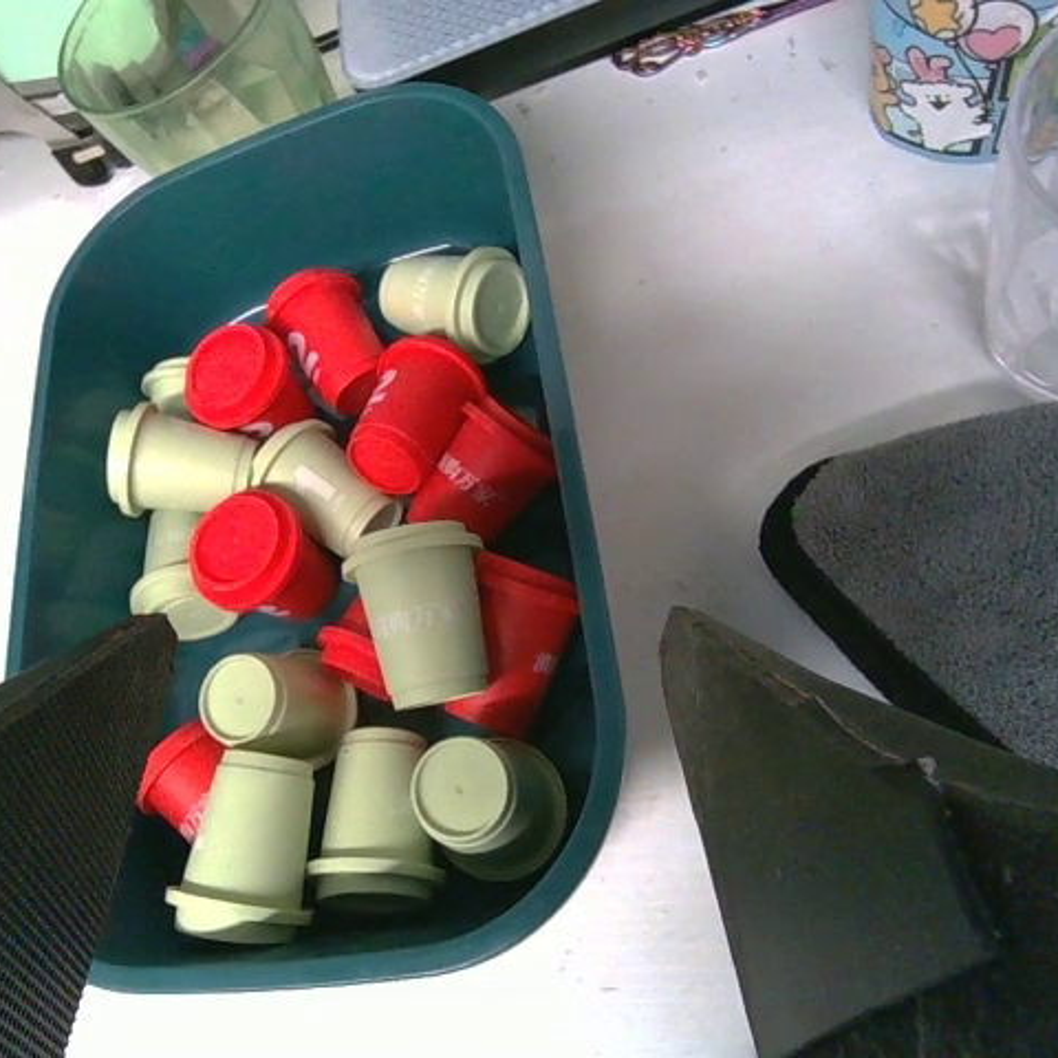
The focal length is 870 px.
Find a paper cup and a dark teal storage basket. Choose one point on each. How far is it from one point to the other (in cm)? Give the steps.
Paper cup: at (413, 571), depth ≈ 20.9 cm
Dark teal storage basket: at (389, 175), depth ≈ 28.3 cm
Difference across the image ≈ 12.7 cm
Depth difference = 28.3 − 20.9 = 7.4 cm
Total distance = √(difference across the image² + depth difference²) = √(12.7² + 7.4²) = 14.7 cm
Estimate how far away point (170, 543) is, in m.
0.276
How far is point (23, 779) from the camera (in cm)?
9.8
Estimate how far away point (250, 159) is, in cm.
28.0
